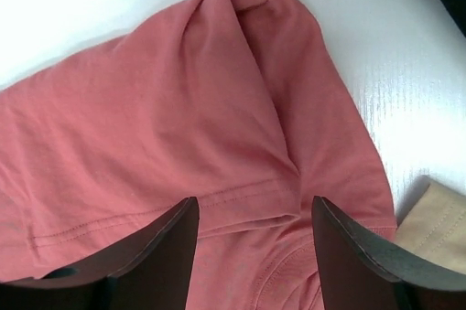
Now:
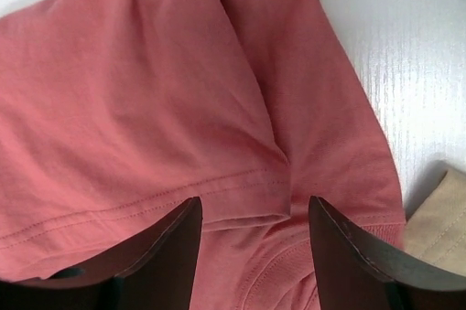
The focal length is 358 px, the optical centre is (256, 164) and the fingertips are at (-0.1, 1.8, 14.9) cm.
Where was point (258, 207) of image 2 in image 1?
[273, 210]
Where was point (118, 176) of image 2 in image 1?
[155, 184]
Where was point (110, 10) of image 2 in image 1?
[161, 51]
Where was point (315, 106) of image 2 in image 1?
[321, 129]
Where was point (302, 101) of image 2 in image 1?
[311, 125]
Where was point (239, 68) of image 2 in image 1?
[261, 97]
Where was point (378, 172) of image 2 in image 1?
[373, 183]
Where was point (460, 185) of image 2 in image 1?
[441, 195]
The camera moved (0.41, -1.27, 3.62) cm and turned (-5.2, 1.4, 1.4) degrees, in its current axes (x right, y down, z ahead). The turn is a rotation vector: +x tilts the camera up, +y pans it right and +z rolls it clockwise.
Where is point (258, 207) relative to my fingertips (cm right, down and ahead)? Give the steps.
In image 1: (273, 210)
Lens distortion: small
Without the rotation = (273, 210) rotated by (5.2, -1.4, -1.4) degrees = (265, 177)
Shift in y = 177 − 207 = -30 px
Pixels from centre = 177 − 164 = 13 px
Depth = (focal length × move down − pixels from centre × move ahead) / shift = (358 × (-1.27) − 13 × 3.62) / (-30) = (-454.66 − 47.06) / (-30) = -501.72 / (-30) = 16.7 cm
Right of the camera = (x − centre x) × depth / focal length = (258 − 256) × 16.7 / 358 = 0.1 cm
Down from the camera = (y − centre y) × depth / focal length = (207 − 164) × 16.7 / 358 = 2.0 cm
From the fingertips = (right, down, depth) − fingertips = (0.1, 2.0, 16.7) − (-0.1, 1.8, 14.9) = (0.2, 0.2, 1.8) cm
Between the fingers? maybe
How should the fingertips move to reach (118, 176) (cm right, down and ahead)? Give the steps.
In image 1: (155, 184)
Lens distortion: small
Without the rotation = (155, 184) rotated by (5.2, -1.4, -1.4) degrees = (146, 154)
Shift in x = 146 − 118 = 28 px
Pixels from centre = 146 − 256 = -110 px
Depth = (focal length × move right − pixels from centre × move ahead) / shift = (358 × 0.41 − (-110) × 3.62) / 28 = (146.78 − (-398.2)) / 28 = 544.98 / 28 = 19.5 cm
Right of the camera = (x − centre x) × depth / focal length = (118 − 256) × 19.5 / 358 = -7.5 cm
Down from the camera = (y − centre y) × depth / focal length = (176 − 164) × 19.5 / 358 = 0.7 cm
From the fingertips = (right, down, depth) − fingertips = (-7.5, 0.7, 19.5) − (-0.1, 1.8, 14.9) = (-7.4, -1.1, 4.6) cm
Between the fingers? no
